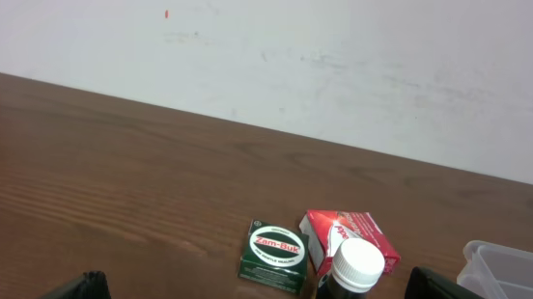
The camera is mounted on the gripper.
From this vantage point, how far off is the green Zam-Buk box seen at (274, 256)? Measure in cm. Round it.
30

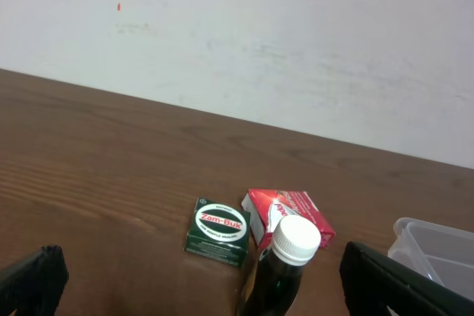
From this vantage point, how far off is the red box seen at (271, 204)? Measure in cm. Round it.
33

